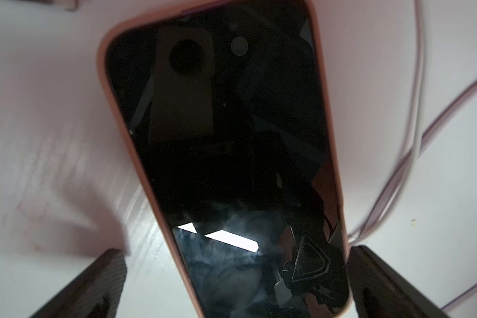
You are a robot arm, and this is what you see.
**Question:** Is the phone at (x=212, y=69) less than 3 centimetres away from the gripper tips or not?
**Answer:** no

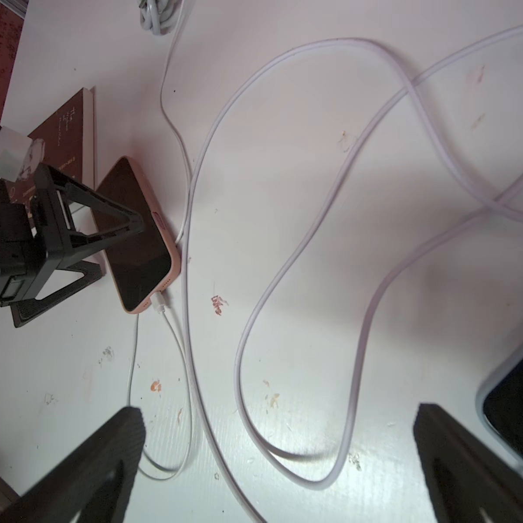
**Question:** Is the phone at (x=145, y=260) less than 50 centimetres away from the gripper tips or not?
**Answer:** yes

